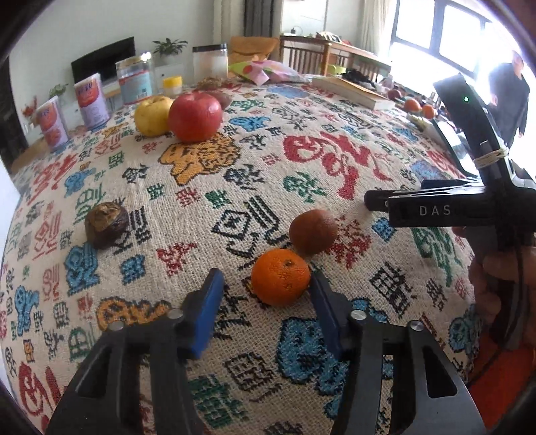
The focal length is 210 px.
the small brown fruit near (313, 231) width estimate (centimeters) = 3.1
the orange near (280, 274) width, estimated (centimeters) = 3.0
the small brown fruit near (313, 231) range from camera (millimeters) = 123
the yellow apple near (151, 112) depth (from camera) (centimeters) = 21.4
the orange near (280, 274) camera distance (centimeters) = 10.4
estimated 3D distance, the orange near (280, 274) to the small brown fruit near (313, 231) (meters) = 0.036
